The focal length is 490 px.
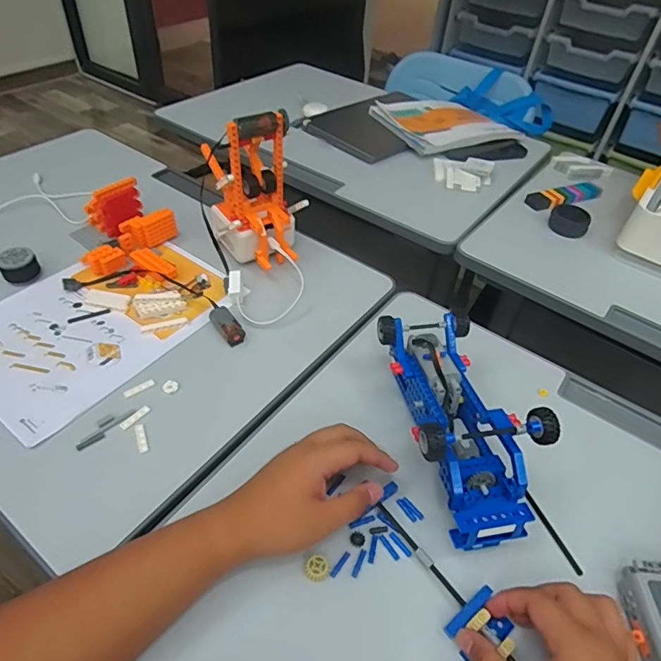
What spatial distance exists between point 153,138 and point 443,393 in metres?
2.46

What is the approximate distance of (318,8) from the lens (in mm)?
2163

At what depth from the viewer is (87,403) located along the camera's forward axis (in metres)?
0.50

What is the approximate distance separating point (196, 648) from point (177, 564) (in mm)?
71

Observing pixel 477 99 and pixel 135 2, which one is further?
pixel 135 2

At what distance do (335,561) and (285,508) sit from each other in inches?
3.06

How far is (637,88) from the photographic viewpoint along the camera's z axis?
5.562 feet

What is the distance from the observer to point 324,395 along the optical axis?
52.7 cm

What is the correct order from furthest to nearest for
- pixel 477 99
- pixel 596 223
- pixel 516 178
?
pixel 477 99 > pixel 516 178 > pixel 596 223

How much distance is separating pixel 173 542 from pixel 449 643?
219 millimetres

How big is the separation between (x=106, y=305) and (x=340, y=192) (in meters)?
0.43

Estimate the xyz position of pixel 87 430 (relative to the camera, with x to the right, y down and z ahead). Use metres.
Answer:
(-0.238, 0.098, 0.479)

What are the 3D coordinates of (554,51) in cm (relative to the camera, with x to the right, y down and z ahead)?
(81.5, -101.2, 177.8)

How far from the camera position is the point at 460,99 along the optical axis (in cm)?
126.0

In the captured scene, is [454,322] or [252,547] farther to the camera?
[454,322]

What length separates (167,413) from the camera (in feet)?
1.64

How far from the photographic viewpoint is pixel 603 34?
1659mm

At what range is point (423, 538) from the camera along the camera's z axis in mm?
421

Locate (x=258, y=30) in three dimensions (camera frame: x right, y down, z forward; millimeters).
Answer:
(-305, -1277, 2084)

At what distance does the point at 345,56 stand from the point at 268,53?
39.3 cm

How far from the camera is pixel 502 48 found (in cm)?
183.4

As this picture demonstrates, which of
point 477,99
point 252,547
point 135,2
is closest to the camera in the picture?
point 252,547

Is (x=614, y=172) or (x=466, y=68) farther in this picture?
(x=466, y=68)
